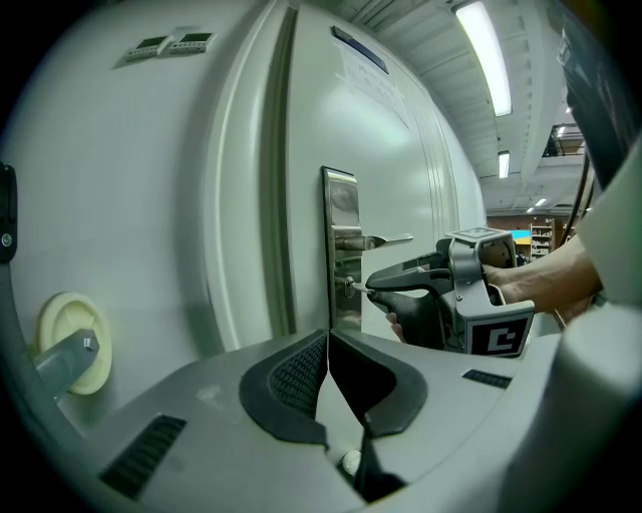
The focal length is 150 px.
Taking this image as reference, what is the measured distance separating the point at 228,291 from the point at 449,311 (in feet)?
0.795

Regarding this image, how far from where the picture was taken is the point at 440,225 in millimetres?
555

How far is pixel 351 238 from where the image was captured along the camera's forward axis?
0.776ft

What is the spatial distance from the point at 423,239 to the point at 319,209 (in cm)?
39.9

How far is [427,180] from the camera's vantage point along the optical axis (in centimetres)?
47.6

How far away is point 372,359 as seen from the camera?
0.065m

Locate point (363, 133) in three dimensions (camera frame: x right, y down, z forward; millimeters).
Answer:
(86, -268, 273)

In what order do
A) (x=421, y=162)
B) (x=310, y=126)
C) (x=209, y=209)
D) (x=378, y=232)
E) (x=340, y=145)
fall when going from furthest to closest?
(x=421, y=162), (x=378, y=232), (x=340, y=145), (x=310, y=126), (x=209, y=209)

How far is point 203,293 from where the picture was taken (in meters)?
0.160

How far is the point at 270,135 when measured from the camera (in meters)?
0.181

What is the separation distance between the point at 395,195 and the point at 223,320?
1.383ft

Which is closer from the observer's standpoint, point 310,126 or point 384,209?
point 310,126

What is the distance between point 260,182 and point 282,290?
151mm

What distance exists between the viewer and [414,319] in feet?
0.532

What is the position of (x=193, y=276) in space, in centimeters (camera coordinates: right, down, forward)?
(-16.5, 2.5, 15.5)

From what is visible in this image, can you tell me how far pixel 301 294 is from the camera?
0.212m

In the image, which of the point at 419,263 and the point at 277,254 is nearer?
the point at 419,263

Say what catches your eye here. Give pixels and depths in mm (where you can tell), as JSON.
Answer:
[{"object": "plate", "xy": [341, 240], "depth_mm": 236}, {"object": "key", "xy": [358, 288]}]
